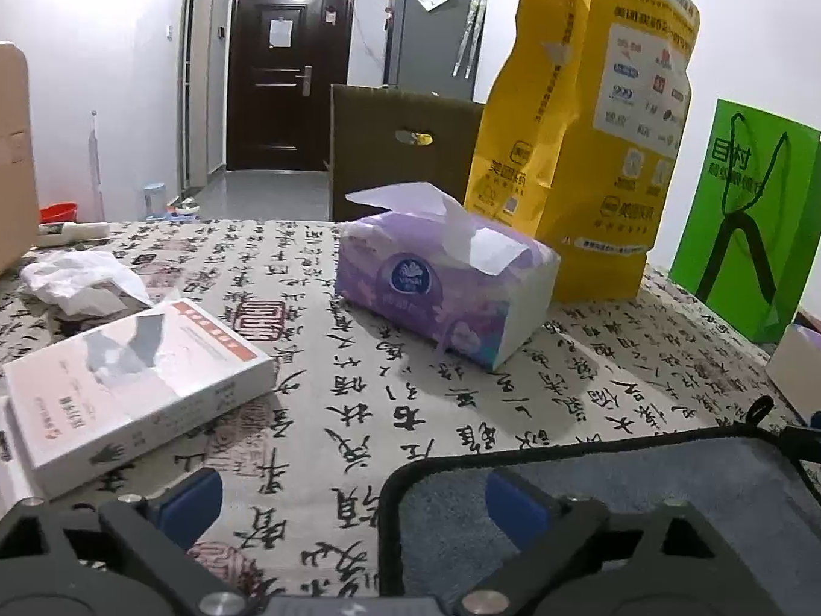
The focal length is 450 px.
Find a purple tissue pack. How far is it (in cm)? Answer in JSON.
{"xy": [442, 280], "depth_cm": 25.6}
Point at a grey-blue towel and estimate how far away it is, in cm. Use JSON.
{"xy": [659, 485], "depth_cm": 17.8}
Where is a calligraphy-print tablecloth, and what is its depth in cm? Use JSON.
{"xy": [346, 383], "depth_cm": 24.8}
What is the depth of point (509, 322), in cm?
24.9
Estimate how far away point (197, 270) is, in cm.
35.7
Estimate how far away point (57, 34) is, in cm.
154.4
